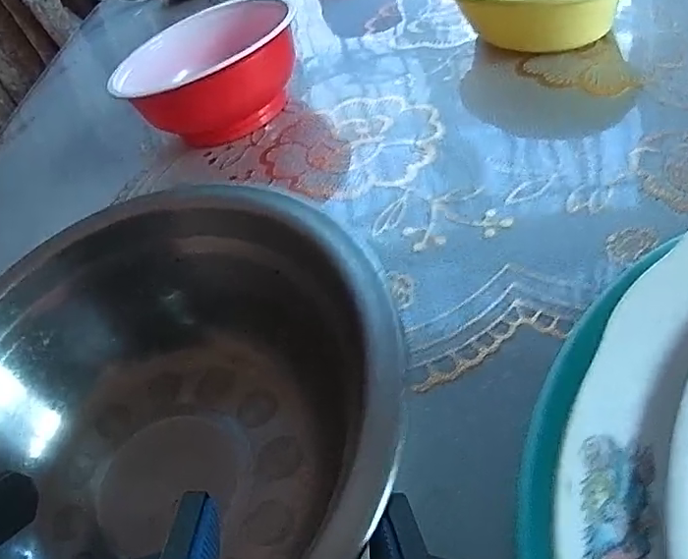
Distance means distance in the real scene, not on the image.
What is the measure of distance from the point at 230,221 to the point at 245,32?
0.223m

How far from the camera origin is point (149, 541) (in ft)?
0.541

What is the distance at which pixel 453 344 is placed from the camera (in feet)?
0.635

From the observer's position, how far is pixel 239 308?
0.614ft

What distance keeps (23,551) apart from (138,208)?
0.119 meters

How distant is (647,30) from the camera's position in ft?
0.982

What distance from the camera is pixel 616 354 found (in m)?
0.128

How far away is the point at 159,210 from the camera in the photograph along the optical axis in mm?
185

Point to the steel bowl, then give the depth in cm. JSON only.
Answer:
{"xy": [147, 389], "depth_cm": 19.7}

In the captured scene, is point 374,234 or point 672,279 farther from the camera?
point 374,234

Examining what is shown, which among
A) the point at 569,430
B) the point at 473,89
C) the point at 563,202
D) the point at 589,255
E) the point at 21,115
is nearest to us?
the point at 569,430

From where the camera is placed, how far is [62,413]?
0.191 m

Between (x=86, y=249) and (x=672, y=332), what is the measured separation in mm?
177

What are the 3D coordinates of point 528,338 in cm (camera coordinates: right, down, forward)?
(5.9, 1.8, 18.6)

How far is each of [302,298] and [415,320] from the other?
0.164ft

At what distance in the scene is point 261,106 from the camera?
1.042ft

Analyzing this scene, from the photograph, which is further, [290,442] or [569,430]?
[290,442]

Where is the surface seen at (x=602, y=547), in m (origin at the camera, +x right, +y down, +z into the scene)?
(0.052, 0.050, 0.102)
